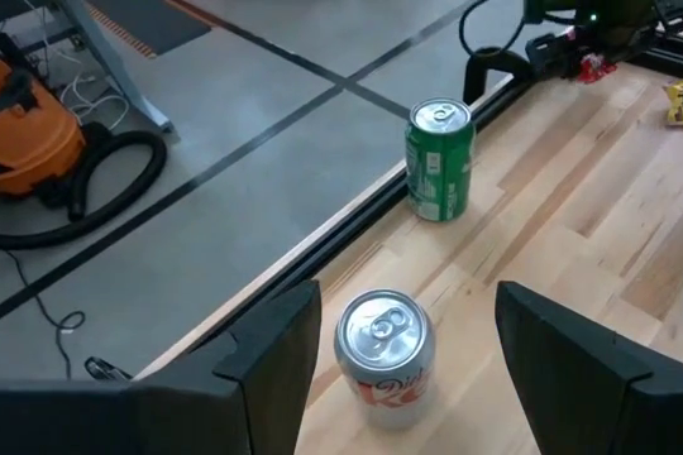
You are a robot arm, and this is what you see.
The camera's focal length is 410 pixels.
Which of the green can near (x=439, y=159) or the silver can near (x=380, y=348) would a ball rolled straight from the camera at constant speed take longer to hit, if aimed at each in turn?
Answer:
the green can
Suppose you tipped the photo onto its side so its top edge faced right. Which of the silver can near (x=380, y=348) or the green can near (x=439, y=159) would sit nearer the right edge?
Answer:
the green can
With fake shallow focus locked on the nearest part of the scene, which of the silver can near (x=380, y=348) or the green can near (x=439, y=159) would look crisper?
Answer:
the silver can
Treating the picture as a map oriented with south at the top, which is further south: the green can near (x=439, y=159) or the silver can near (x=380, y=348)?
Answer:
the green can
